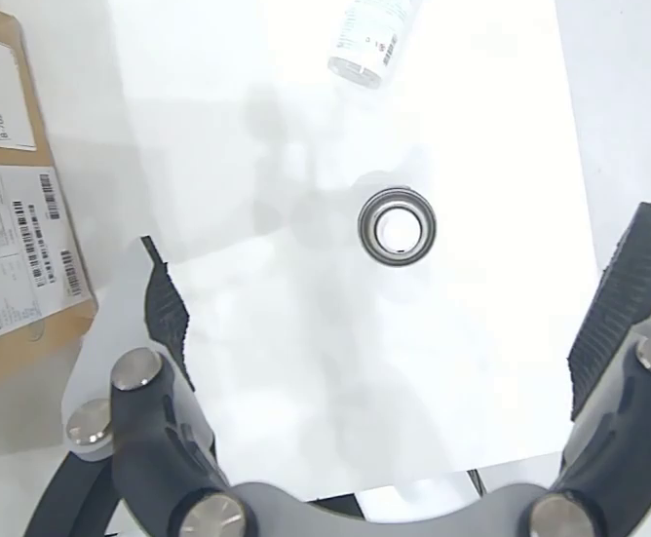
Is the spot at pixel (464, 187) or is the white-and-teal label @ (378, 8) the farther one from the camera? -> The spot at pixel (464, 187)
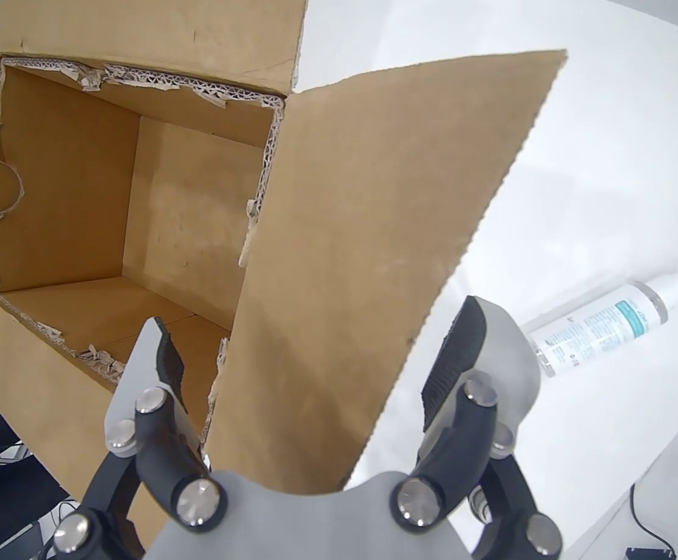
Is the spot at pixel (138, 468) or is the spot at pixel (97, 176) the farther one from the camera? -> The spot at pixel (97, 176)
